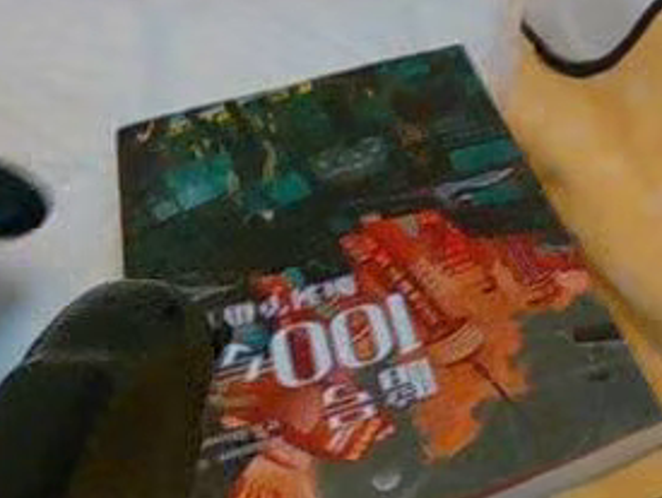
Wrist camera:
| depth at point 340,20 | 43 centimetres |
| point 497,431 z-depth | 25 centimetres |
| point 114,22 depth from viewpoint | 45 centimetres |
